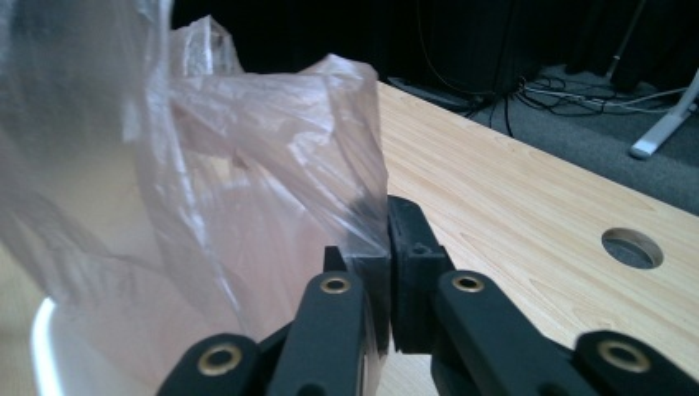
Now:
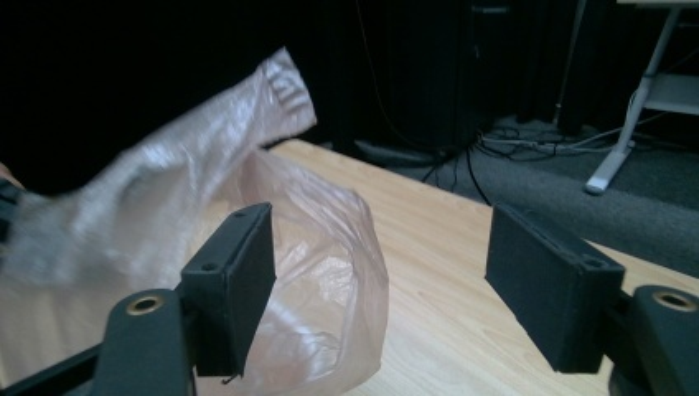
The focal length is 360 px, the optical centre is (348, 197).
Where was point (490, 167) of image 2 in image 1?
[528, 119]
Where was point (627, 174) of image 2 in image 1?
[680, 140]
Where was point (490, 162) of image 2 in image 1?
[529, 114]
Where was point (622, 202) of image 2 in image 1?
[668, 169]
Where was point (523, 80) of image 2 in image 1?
[582, 24]
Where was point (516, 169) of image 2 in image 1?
[557, 123]
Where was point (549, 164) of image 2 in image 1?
[594, 121]
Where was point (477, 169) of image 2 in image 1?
[514, 119]
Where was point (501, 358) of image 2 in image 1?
[548, 310]
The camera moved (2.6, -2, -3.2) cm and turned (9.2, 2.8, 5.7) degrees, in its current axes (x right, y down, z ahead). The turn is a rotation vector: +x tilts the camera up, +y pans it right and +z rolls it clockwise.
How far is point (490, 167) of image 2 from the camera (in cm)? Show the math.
In image 1: (528, 119)
Lens distortion: small
With the camera's turn undone = (528, 119) rotated by (-9.2, -2.8, -5.7) degrees = (497, 163)
Shift in x = 497 - 490 = 7 px, too small to triangulate
Estimated depth ≈ 173.2 cm
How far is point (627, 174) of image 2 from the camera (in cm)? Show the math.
In image 1: (680, 140)
Lens distortion: small
With the camera's turn undone = (680, 140) rotated by (-9.2, -2.8, -5.7) degrees = (639, 170)
Shift in x = 639 - 627 = 12 px
Pixels from centre = 639 - 348 = 291 px
Depth = (focal length * move right - pixels from centre * move ahead) / shift = (360 * 2.6 - 291 * (-3.2)) / 12 = (936 - (-931.2)) / 12 = 1867.2 / 12 = 155.6 cm
